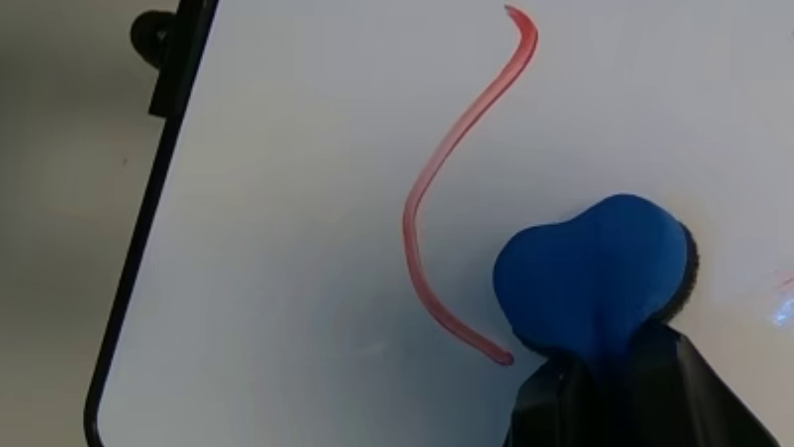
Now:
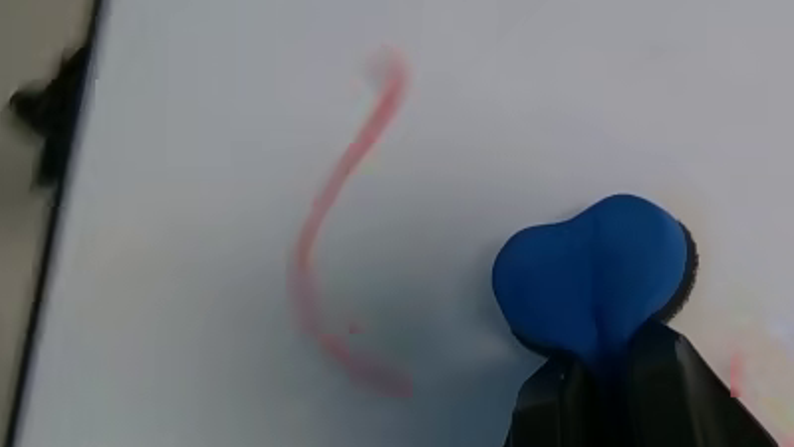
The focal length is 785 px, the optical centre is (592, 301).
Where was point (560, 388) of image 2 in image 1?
on the gripper
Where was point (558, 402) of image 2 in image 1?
on the gripper
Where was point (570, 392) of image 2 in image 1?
on the gripper
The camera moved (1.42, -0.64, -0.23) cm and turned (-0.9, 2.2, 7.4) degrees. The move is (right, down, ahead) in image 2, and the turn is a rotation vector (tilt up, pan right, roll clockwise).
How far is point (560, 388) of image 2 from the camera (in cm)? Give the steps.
Same point in image 1: it moves with the camera, so can't triangulate
Depth by eye ≈ 10.9 cm
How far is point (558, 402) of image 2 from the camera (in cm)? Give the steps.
Same point in image 1: it moves with the camera, so can't triangulate
Depth by eye ≈ 10.5 cm
